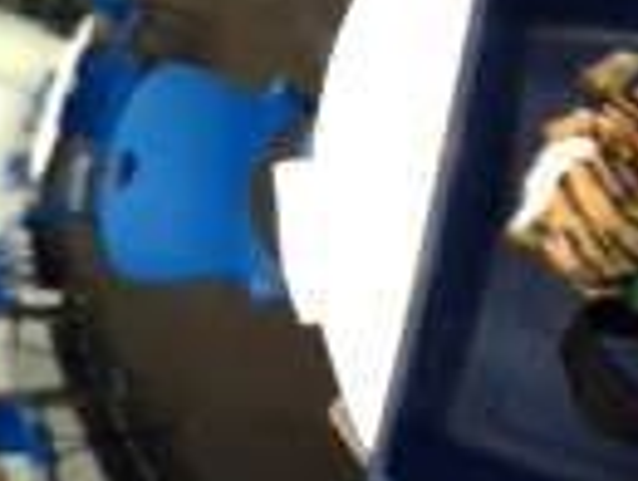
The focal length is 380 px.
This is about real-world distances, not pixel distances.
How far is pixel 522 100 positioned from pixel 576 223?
147 millimetres

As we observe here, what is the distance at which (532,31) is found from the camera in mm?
283

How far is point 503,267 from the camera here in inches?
11.23

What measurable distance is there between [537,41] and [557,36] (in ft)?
0.060

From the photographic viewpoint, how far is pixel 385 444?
0.233 m

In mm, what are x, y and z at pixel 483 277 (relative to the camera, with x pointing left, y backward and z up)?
(-130, -287, -30)

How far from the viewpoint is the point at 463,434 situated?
279mm

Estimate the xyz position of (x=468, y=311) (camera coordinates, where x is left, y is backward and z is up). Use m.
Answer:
(-0.116, -0.283, -0.056)

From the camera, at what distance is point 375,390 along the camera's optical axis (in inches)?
13.48

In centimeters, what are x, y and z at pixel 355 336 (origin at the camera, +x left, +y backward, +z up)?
(-3.6, -36.1, -9.3)

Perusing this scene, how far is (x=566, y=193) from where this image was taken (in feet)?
0.639

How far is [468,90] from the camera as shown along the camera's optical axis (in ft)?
0.740

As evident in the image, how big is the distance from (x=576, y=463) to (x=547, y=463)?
0.023 meters

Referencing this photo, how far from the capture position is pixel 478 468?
0.245m

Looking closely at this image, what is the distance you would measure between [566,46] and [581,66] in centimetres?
2.4

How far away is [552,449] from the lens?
237mm
